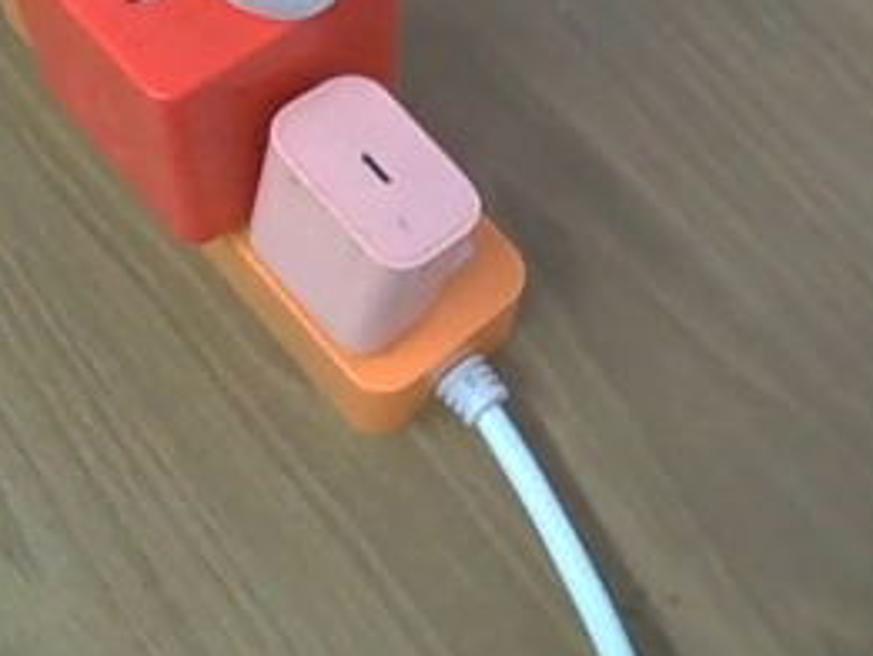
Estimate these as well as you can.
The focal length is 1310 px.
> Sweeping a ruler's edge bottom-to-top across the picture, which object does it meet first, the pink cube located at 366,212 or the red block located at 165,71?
the pink cube
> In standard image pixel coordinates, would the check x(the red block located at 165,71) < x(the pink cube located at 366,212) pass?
yes
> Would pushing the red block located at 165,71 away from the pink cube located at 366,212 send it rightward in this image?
no
